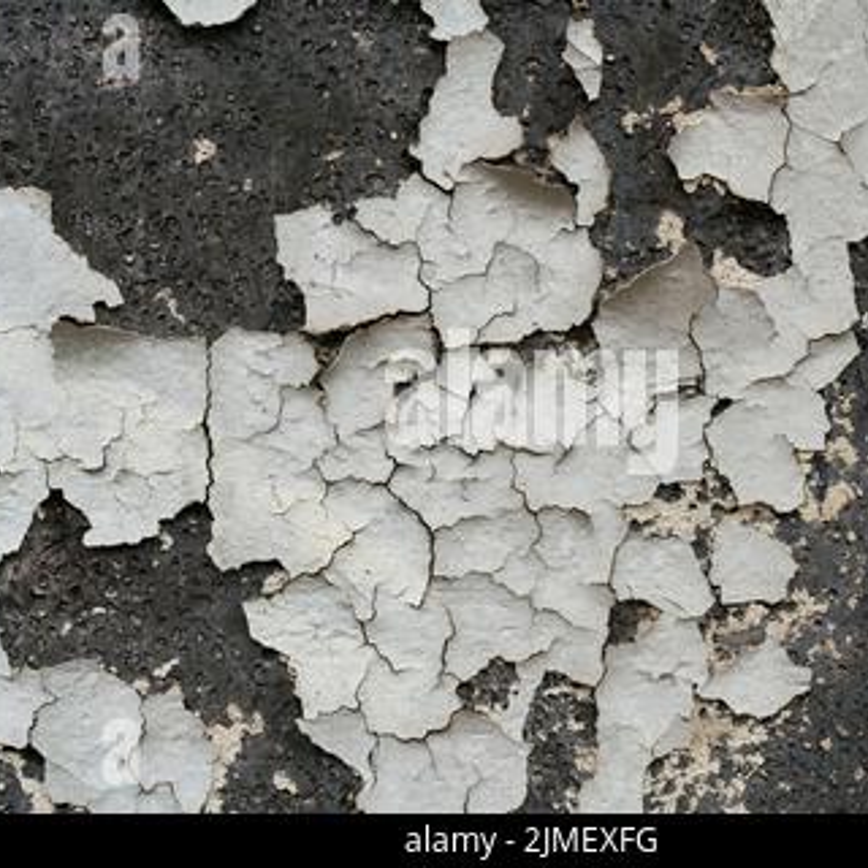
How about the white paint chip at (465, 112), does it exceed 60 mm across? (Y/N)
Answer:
N
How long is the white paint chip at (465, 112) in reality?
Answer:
about 64 mm
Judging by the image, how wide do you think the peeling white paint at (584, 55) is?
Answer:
about 16 mm
